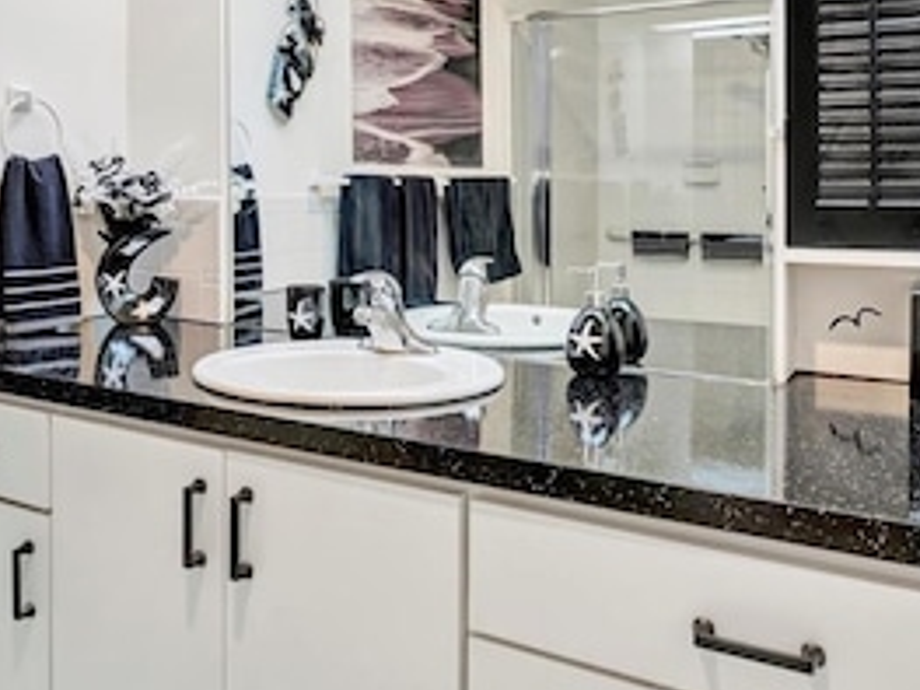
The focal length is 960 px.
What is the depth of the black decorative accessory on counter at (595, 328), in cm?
153.3
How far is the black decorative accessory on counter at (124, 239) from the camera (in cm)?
203.1
